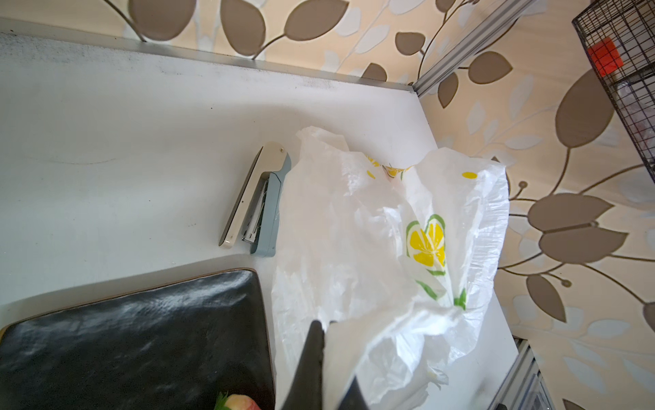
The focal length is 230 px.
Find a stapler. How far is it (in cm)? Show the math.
Position in the image: (258, 201)
Edge pixels: (248, 242), (271, 141)
Apparent size = sqrt((271 - 248)^2 + (242 - 141)^2) = 104 px
Actual size: about 13.3 cm
Depth = focal length * actual size / apparent size = 230 * 13.3 / 104 = 29.4 cm
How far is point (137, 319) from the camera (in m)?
0.220
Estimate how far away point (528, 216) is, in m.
0.567
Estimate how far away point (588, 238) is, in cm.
49.1
